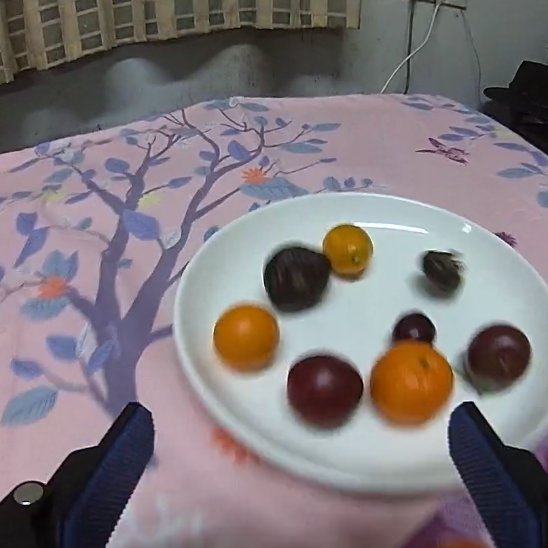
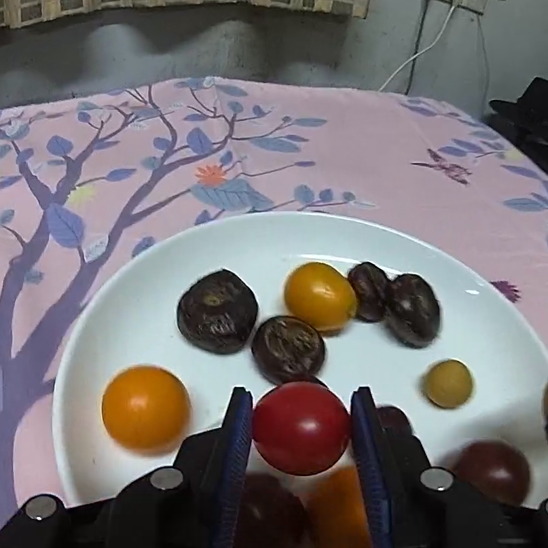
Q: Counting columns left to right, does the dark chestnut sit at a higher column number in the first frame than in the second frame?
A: yes
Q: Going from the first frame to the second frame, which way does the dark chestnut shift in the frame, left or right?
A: left
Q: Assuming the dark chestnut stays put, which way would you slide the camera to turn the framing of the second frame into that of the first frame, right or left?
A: left
